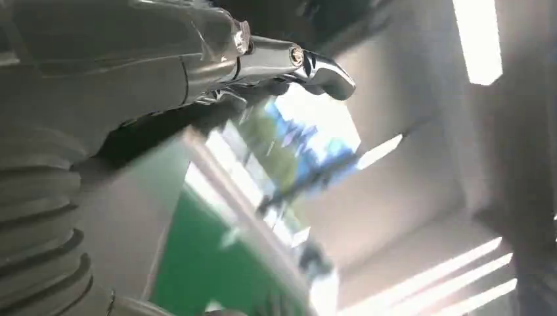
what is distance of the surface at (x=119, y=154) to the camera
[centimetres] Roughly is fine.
45 cm
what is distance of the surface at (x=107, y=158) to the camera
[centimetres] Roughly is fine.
45 cm
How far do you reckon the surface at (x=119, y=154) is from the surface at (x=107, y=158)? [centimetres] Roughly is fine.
2 cm
